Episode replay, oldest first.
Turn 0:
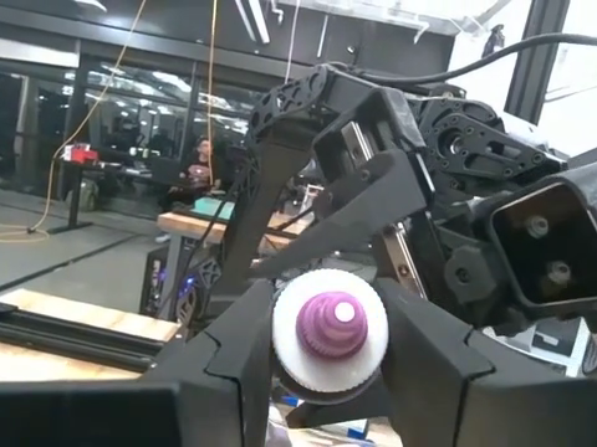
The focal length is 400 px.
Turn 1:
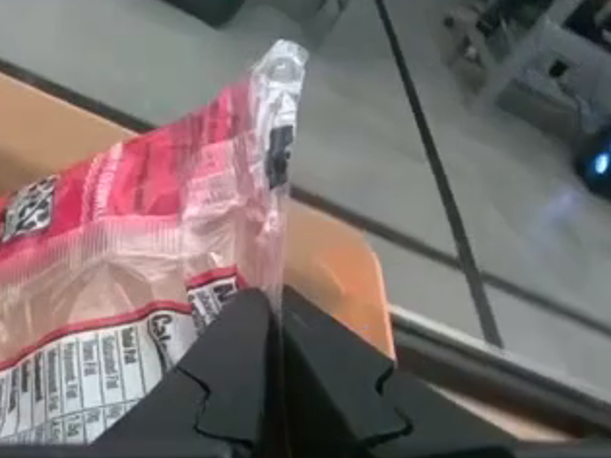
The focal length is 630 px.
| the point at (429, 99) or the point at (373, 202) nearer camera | the point at (373, 202) |
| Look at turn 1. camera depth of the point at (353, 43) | 9.8 ft |
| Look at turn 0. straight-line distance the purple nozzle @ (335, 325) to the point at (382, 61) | 15.8 ft |
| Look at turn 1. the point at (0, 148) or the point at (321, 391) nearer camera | the point at (321, 391) |
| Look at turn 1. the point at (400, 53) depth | 10.7 ft |
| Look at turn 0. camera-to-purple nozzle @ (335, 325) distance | 0.3 ft |
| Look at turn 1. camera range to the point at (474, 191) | 8.0 ft |
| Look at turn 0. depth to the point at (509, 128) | 0.8 ft |
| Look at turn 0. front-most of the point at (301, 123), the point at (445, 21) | the point at (301, 123) |
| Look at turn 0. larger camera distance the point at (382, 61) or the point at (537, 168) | the point at (382, 61) |
